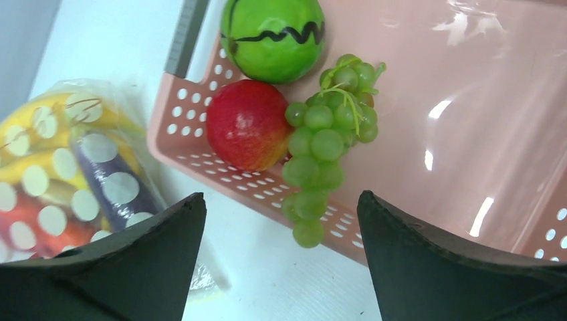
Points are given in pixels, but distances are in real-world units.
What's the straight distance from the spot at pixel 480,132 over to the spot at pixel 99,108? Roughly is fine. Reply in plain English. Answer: Roughly 34 cm.
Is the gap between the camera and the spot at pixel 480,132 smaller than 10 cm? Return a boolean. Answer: False
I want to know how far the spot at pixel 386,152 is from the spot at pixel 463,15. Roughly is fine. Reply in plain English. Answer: Somewhere around 12 cm.
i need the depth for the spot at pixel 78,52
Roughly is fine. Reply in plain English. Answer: It's roughly 39 cm from the lens.
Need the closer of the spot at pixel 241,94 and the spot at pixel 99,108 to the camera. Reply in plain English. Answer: Should be the spot at pixel 241,94.
